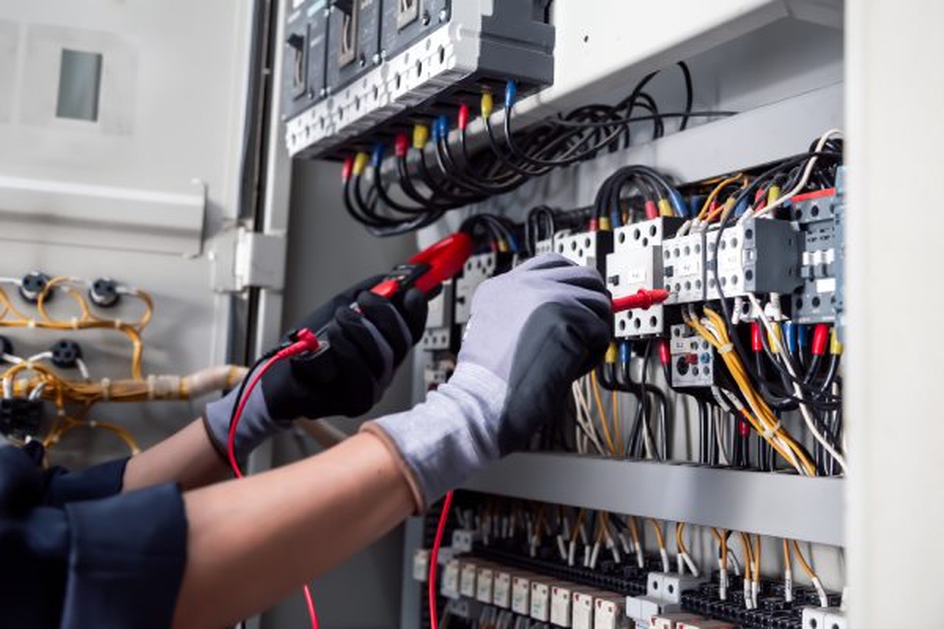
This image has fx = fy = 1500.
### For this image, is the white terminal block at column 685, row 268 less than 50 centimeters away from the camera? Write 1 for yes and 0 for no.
0

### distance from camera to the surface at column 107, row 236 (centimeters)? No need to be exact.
about 154 centimeters

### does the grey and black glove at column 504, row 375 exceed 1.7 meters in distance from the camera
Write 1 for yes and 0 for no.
0

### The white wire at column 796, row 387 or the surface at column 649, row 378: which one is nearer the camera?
the white wire at column 796, row 387

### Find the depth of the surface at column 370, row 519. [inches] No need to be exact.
about 38 inches

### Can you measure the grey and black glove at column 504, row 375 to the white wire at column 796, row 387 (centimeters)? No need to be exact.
about 24 centimeters

